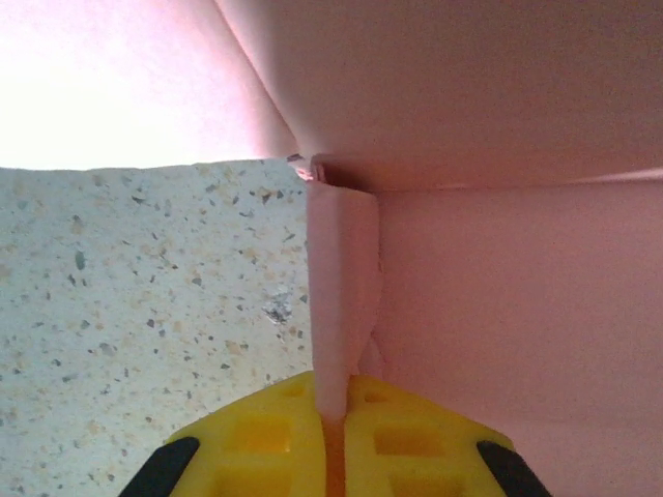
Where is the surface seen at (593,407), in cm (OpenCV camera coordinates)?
(6.9, 4.2, 10.6)

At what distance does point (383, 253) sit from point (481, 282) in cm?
2.7

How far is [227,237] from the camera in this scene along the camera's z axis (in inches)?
4.66

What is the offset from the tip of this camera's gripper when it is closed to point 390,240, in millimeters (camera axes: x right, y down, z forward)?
(15, -36, 17)

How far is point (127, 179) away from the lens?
12.1 centimetres

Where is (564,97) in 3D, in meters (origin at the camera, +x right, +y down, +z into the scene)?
(0.056, -0.036, 0.097)

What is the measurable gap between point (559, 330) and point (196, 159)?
0.367 ft

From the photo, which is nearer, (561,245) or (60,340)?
(561,245)

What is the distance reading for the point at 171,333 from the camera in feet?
0.399

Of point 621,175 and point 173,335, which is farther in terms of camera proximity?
point 173,335

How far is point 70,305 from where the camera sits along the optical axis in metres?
0.125

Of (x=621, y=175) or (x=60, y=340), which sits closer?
(x=621, y=175)

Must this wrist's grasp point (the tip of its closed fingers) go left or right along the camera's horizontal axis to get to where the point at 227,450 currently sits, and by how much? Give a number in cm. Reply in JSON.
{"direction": "left", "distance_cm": 1.7}

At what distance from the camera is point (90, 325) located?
0.124 metres

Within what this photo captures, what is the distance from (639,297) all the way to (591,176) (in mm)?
34

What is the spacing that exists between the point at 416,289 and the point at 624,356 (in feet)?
0.183

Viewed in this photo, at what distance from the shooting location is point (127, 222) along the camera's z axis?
0.398 feet

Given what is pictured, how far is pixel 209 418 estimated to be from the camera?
69mm

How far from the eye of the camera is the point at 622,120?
9.7 centimetres

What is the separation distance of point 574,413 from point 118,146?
0.148 meters

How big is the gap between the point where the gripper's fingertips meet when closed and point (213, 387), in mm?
47

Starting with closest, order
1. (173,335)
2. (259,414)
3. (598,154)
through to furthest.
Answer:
(259,414) → (598,154) → (173,335)

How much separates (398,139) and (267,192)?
0.040 meters

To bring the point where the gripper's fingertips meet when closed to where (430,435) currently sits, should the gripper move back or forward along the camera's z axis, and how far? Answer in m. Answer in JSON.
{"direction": "back", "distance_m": 0.027}

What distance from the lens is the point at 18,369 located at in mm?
127

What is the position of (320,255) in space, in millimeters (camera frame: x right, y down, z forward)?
(-2, 1, 79)

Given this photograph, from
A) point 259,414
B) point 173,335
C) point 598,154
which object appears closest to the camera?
point 259,414
